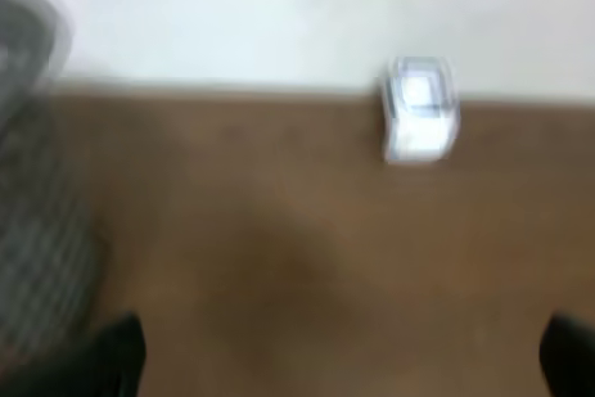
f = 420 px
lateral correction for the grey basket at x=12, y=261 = left
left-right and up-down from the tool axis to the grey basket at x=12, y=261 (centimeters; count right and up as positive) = -19.8, -7.9
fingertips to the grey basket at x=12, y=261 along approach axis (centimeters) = 13.3
